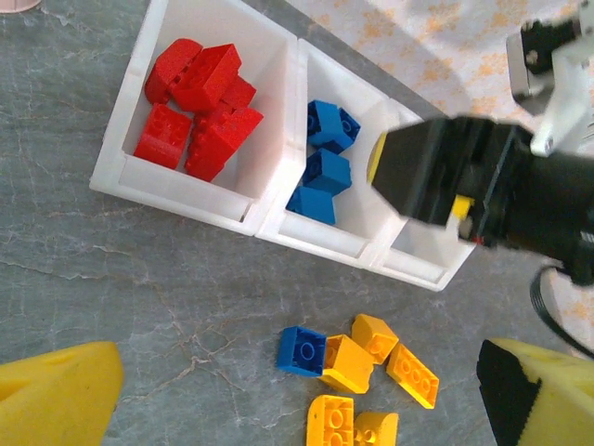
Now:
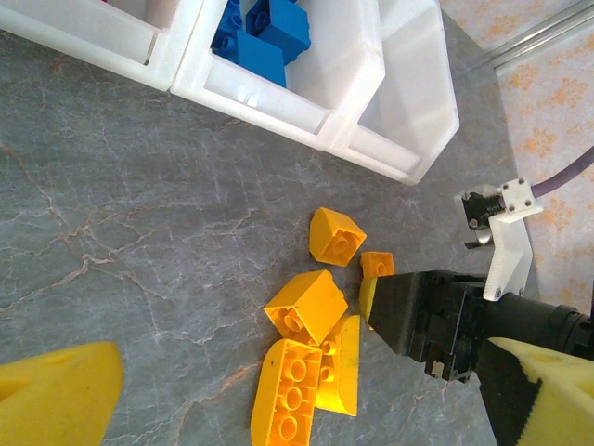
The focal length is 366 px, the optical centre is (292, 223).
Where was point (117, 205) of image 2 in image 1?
[214, 318]
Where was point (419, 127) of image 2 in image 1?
[442, 243]
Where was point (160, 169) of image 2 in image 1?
[242, 289]
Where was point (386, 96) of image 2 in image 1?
hidden
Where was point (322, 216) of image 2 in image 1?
[361, 320]
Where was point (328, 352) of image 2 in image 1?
[369, 439]
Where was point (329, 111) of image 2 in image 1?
[368, 240]
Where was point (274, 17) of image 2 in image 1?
[324, 168]
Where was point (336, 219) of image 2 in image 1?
[373, 324]
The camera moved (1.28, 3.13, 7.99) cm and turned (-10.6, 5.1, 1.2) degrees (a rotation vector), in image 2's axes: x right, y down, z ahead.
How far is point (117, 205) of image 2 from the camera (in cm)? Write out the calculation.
Same point in image 1: (214, 318)
Lens distortion: small
With the camera's turn undone = (214, 318) rotated by (10.6, -5.1, -1.2) degrees = (183, 251)
Parallax in x = 183 − 117 = 66 px
Pixels from centre = 183 − 292 = -109 px
Depth = (focal length × move right − pixels from centre × move ahead) ÷ parallax = (366 × 1.28 − (-109) × 7.99) ÷ 66 = (468.48 − (-870.91)) ÷ 66 = 1339.39 ÷ 66 = 20.3 cm
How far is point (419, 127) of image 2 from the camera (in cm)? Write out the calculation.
Same point in image 1: (442, 243)
Lens distortion: small
With the camera's turn undone = (442, 243) rotated by (10.6, -5.1, -1.2) degrees = (406, 173)
Parallax in y = 173 − 127 = 46 px
Pixels from centre = 173 − 223 = -50 px
Depth = (focal length × move down − pixels from centre × move ahead) ÷ parallax = (366 × 3.13 − (-50) × 7.99) ÷ 46 = (1145.58 − (-399.5)) ÷ 46 = 1545.08 ÷ 46 = 33.6 cm
